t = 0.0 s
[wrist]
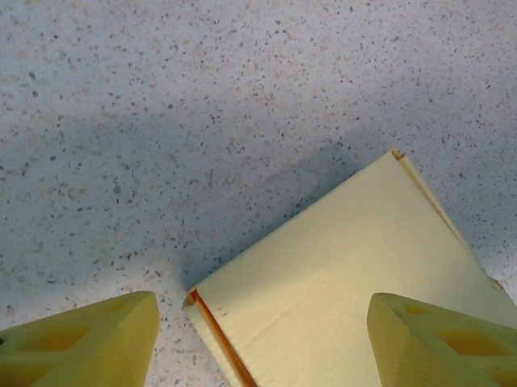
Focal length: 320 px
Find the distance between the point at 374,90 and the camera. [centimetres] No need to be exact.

Roughly 25 cm.

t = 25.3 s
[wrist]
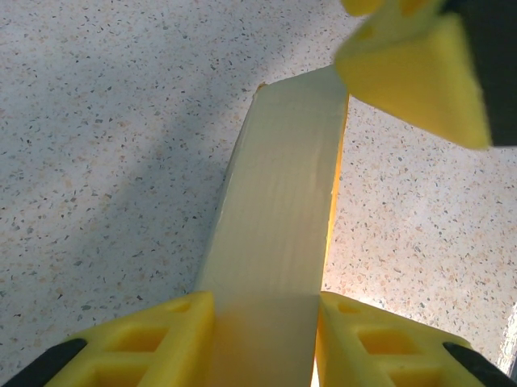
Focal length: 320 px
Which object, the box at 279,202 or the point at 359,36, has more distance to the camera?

the box at 279,202

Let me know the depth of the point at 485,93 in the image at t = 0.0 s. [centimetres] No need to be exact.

Maybe 29 cm.

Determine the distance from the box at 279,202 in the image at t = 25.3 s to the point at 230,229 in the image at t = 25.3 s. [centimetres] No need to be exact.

Around 2 cm.

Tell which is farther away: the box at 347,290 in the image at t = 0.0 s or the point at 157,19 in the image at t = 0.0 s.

That would be the point at 157,19 in the image at t = 0.0 s.

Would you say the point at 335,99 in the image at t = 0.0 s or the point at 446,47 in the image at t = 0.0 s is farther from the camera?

My answer is the point at 446,47 in the image at t = 0.0 s.

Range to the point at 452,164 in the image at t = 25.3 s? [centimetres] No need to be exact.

Approximately 28 cm.

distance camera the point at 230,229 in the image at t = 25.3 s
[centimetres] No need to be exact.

That's 10 cm.

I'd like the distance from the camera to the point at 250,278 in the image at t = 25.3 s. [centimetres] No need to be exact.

Approximately 9 cm.

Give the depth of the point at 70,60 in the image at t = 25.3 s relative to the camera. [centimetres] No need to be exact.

About 23 cm from the camera.

